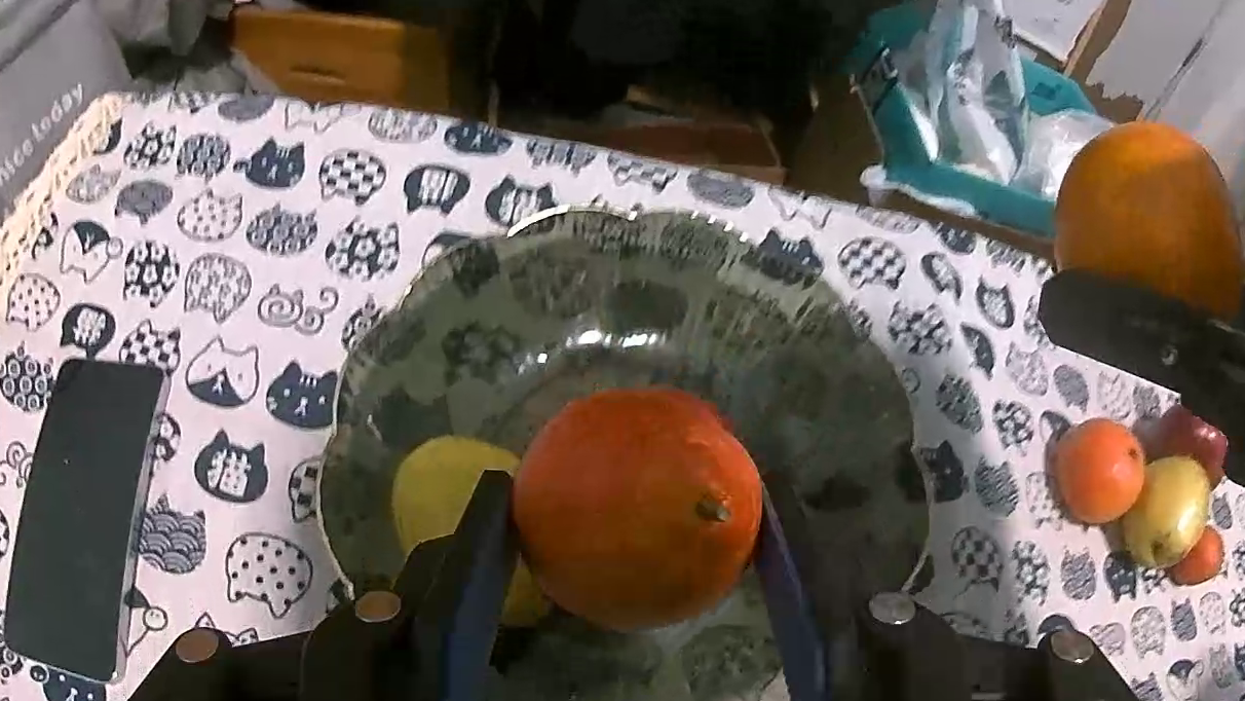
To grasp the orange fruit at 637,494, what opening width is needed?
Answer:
Roughly 4.2 cm
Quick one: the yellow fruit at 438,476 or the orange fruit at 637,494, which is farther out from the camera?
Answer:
The yellow fruit
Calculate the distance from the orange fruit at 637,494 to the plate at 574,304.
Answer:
Roughly 23.5 cm
